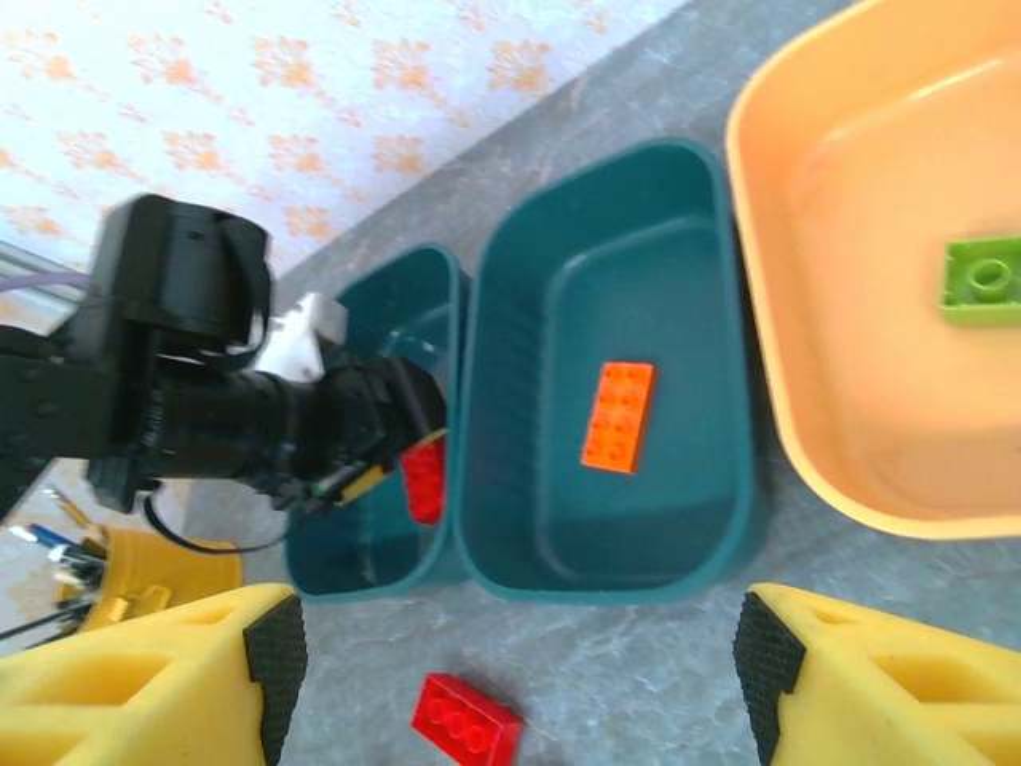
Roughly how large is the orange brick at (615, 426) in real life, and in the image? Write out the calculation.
Actual size ≈ 6.4 cm
Endpoints: (606, 470), (629, 362)
Size in pixels = sqrt((629 - 606)^2 + (470 - 362)^2) = 110 px
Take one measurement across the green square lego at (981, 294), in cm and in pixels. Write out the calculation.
Actual size ≈ 3.5 cm
Endpoints: (981, 240), (981, 324)
Size in pixels = 324 - 240 = 84 px
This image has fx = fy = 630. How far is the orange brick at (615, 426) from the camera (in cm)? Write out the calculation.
Distance from the camera = focal length * actual size / size in pixels = 630 * 6.4 / 110 = 36.7 cm
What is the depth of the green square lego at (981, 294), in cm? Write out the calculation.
Distance from the camera = focal length * actual size / size in pixels = 630 * 3.5 / 84 = 26.2 cm
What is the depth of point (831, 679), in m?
0.067
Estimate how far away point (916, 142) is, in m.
0.311
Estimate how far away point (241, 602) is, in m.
0.082
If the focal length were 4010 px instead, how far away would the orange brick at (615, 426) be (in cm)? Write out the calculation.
Distance from the camera = focal length * actual size / size in pixels = 4010 * 6.4 / 110 = 233.3 cm
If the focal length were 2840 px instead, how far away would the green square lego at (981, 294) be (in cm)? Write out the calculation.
Distance from the camera = focal length * actual size / size in pixels = 2840 * 3.5 / 84 = 118.3 cm
